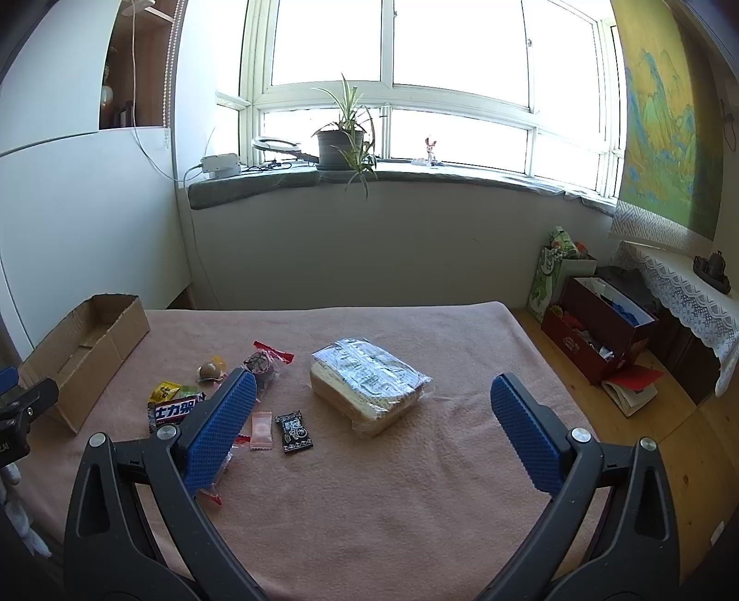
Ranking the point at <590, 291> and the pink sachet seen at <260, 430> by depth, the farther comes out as the point at <590, 291>.
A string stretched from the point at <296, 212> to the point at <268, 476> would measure 67 cm.
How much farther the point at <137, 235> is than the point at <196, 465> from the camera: 48 cm.
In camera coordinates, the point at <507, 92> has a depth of 123 cm.
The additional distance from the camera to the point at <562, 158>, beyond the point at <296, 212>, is 64 cm.
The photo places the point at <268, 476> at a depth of 20 cm.
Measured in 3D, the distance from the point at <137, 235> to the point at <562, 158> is 214 cm.
